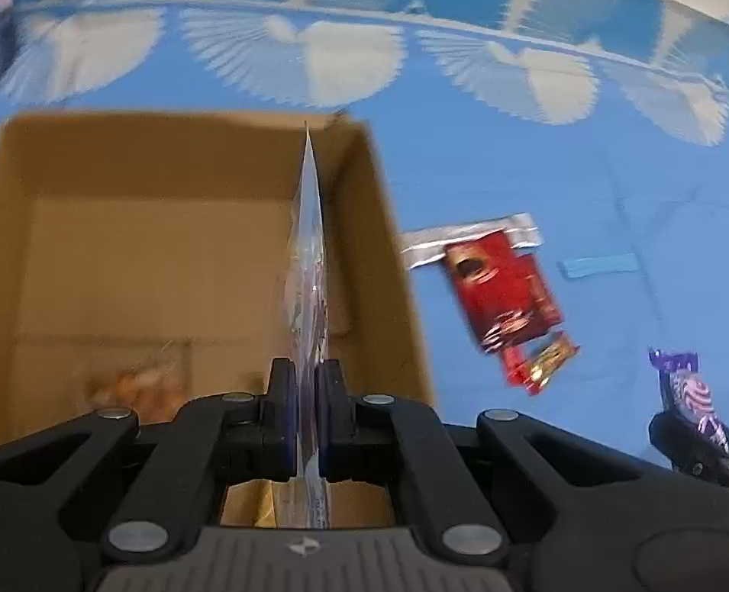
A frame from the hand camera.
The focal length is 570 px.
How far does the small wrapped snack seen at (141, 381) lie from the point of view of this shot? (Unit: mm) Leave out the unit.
364
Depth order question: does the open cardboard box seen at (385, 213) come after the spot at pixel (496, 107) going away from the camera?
No
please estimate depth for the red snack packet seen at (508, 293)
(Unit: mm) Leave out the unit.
517
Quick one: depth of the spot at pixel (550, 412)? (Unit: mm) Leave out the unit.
481
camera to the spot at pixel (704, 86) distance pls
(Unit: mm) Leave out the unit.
800
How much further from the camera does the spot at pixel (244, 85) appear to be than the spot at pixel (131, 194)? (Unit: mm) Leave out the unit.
134
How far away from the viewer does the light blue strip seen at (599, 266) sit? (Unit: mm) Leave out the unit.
573
